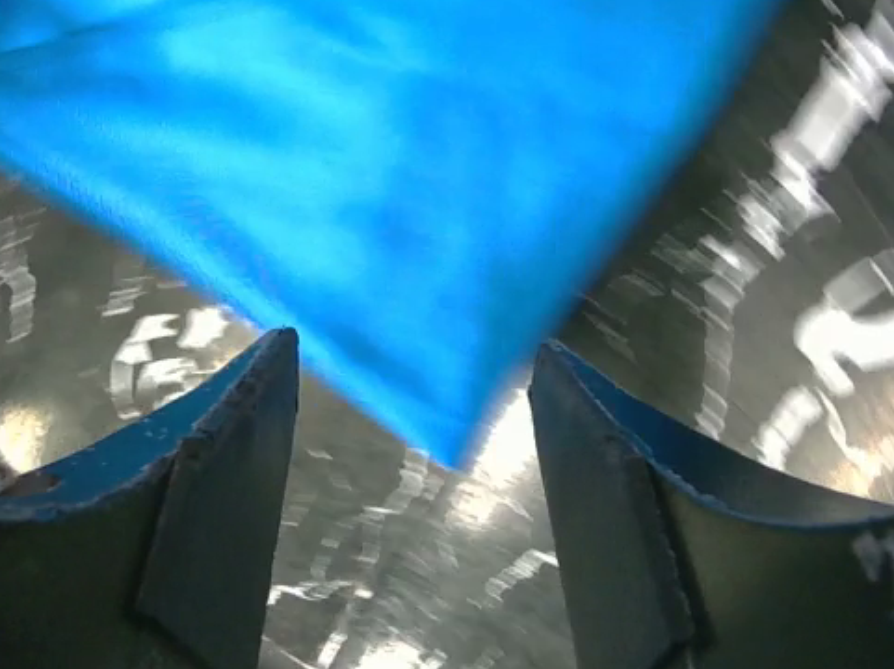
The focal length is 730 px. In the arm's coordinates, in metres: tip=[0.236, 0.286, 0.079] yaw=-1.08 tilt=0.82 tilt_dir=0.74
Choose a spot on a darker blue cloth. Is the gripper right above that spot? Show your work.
Darker blue cloth: pixel (376, 67)
Where the gripper would land: (458, 317)
Offset right in the picture ≈ -0.024 m
Offset up in the picture ≈ 0.070 m
Picture right, in the arm's axes = (cos(yaw), sin(yaw)) = (cos(-1.08), sin(-1.08)) = (0.471, -0.882)
Picture up, in the arm's axes = (-sin(yaw), cos(yaw)) = (0.882, 0.471)
Move = offset right · picture right + offset up · picture up = -0.024 · (0.471, -0.882) + 0.070 · (0.882, 0.471) = (0.050, 0.054) m
Target = tip + move = (0.236, 0.286) + (0.050, 0.054) = (0.286, 0.340) m
Length of the move = √(0.050² + 0.054²) = 0.074 m
Lined up (within 0.02 m)? 0.074 ≥ 0.02, so no
